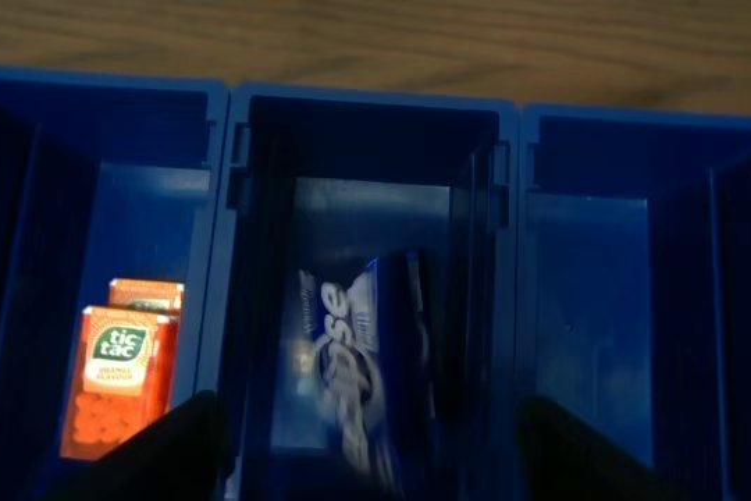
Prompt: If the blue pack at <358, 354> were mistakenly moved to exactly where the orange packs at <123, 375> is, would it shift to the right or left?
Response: left

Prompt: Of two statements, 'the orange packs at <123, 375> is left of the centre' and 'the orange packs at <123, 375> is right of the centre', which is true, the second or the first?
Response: the first

